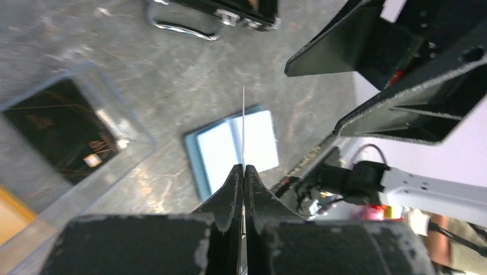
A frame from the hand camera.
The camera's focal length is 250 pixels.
In the real world, the longest dimension of the black card seen at column 54, row 118 is about 8.4 cm.
From the lens, the black card seen at column 54, row 118 is about 22.3 cm away.
